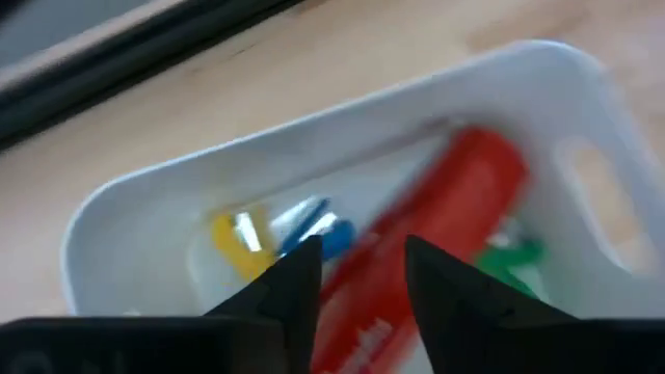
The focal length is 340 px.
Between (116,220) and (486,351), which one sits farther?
(116,220)

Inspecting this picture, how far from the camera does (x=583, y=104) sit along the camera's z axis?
12.7 centimetres

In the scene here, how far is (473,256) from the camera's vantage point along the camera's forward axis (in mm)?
139

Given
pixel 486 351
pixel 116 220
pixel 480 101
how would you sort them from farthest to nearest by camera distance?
pixel 480 101 > pixel 116 220 > pixel 486 351

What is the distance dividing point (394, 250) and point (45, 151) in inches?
7.62

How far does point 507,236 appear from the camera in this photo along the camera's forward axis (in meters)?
0.188

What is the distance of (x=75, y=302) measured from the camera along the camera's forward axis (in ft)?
0.326

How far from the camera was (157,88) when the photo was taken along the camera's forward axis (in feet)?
0.633

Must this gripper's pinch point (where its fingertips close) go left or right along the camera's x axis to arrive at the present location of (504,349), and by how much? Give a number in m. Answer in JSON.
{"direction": "right", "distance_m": 0.018}

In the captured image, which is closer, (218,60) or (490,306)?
(490,306)

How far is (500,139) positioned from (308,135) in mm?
91

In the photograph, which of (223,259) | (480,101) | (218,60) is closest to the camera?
(480,101)

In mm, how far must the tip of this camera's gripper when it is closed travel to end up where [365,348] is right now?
39

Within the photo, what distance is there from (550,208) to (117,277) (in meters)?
0.186

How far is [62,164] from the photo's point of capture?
18.1 cm

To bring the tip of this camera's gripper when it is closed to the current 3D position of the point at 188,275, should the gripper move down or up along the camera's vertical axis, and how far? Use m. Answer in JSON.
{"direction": "down", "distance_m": 0.025}

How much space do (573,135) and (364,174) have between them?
0.098 metres

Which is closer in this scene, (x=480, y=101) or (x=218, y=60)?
(x=480, y=101)

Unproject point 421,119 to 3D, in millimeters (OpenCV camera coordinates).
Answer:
(40, -33, 156)

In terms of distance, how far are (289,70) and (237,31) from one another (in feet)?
0.128

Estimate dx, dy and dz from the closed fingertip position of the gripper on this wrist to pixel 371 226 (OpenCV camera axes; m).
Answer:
(0.008, -0.001, 0.058)

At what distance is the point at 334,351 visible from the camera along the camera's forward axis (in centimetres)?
11.9

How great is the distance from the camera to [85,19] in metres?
0.191

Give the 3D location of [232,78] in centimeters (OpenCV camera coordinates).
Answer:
(-6.0, -6.6, 19.7)

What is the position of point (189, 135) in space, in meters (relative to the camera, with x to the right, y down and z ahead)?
(-0.082, -0.031, 0.190)

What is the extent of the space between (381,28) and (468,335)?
19.5 centimetres

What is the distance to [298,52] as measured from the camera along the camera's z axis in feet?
0.667
